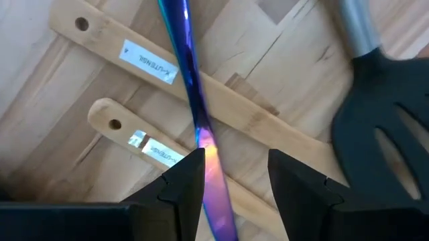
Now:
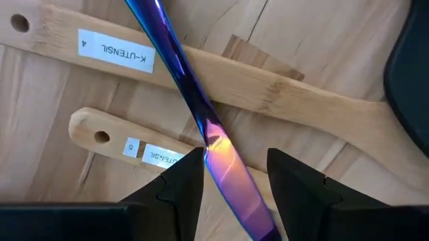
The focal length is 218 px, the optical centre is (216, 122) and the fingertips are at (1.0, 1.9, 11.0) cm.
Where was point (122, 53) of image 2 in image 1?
[153, 64]
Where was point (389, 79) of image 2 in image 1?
[334, 128]
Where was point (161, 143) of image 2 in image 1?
[162, 140]
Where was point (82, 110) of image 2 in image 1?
[105, 99]
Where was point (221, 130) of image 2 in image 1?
[212, 139]
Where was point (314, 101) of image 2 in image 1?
[282, 132]
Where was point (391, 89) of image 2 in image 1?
[334, 135]
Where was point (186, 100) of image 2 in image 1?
[191, 110]
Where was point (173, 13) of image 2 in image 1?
[198, 47]
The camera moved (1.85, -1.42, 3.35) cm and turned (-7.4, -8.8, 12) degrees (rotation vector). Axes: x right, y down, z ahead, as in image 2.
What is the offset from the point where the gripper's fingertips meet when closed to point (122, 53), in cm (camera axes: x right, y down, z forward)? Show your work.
Same point in image 1: (153, 64)
Lens distortion: small
Without the rotation = (153, 64) rotated by (7.4, 8.8, -12) degrees = (173, 47)
Parallax in x = 173 − 122 = 51 px
Pixels from centre = 173 − 216 = -43 px
Depth = (focal length × move right − pixels from centre × move ahead) / parallax = (218 × 1.85 − (-43) × 3.35) / 51 = (403.3 − (-144.05)) / 51 = 547.35 / 51 = 10.7 cm
Right of the camera = (x − centre x) × depth / focal length = (122 − 216) × 10.7 / 218 = -4.6 cm
Down from the camera = (y − centre y) × depth / focal length = (53 − 122) × 10.7 / 218 = -3.4 cm
Offset = (right, down, depth) − fingertips = (-4.6, -3.4, 10.7) − (1.0, 1.9, 11.0) = (-5.6, -5.3, -0.3) cm
Between the fingers? no
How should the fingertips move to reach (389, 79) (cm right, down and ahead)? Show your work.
Same point in image 1: (334, 128)
Lens distortion: small
Without the rotation = (334, 128) rotated by (7.4, 8.8, -12) degrees = (379, 68)
Parallax in y = 68 − 79 = -11 px
Pixels from centre = 68 − 122 = -54 px
Depth = (focal length × move down − pixels from centre × move ahead) / parallax = (218 × (-1.42) − (-54) × 3.35) / (-11) = (-309.56 − (-180.9)) / (-11) = -128.66 / (-11) = 11.7 cm
Right of the camera = (x − centre x) × depth / focal length = (389 − 216) × 11.7 / 218 = 9.3 cm
Down from the camera = (y − centre y) × depth / focal length = (79 − 122) × 11.7 / 218 = -2.3 cm
Offset = (right, down, depth) − fingertips = (9.3, -2.3, 11.7) − (1.0, 1.9, 11.0) = (8.3, -4.2, 0.7) cm
Between the fingers? no
